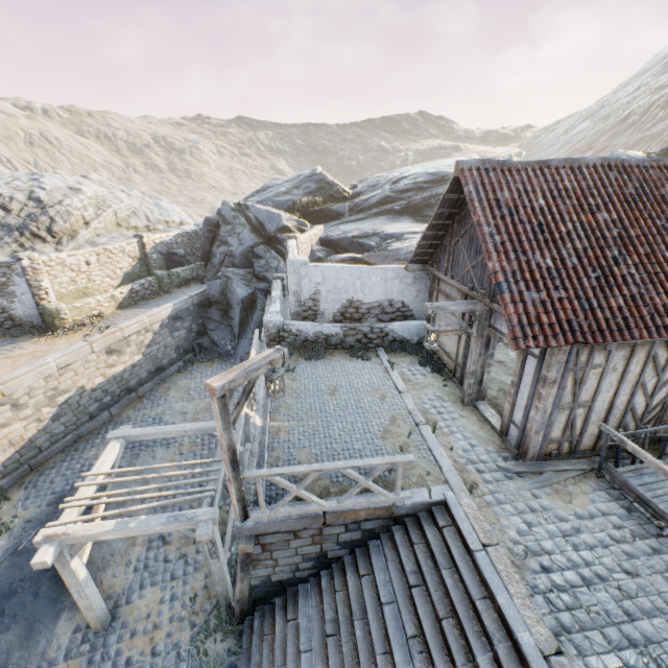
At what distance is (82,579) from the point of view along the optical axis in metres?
6.78

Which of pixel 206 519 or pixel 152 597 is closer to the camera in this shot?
pixel 206 519

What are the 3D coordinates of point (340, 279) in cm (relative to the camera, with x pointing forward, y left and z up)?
(1191, -24, 195)

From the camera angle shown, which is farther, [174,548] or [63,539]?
[174,548]

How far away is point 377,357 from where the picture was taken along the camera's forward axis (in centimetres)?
1183

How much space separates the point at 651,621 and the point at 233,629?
24.8 feet

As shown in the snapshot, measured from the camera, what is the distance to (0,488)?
423 inches

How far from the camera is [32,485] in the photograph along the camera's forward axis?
11062 millimetres

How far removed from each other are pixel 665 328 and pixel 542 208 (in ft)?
10.5

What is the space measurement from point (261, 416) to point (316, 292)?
201 inches

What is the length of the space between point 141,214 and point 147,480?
2193 cm

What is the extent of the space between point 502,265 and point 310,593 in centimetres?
763

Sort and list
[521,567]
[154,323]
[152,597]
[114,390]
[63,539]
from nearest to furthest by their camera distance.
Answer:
[521,567] < [63,539] < [152,597] < [114,390] < [154,323]

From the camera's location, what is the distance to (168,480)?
1115 centimetres

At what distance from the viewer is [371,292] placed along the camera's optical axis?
12.1 meters

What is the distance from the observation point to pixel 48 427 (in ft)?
39.6

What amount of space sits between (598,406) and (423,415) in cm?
372

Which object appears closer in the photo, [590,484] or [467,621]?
[467,621]

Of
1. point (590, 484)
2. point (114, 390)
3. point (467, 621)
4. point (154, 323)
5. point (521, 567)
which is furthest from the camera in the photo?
point (154, 323)

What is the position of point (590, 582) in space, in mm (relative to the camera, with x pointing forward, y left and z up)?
(5129, -3935, -3823)

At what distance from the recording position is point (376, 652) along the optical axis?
17.7 feet

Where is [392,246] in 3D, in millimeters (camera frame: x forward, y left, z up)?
(16609, -2933, 4334)

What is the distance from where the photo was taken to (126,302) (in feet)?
57.2
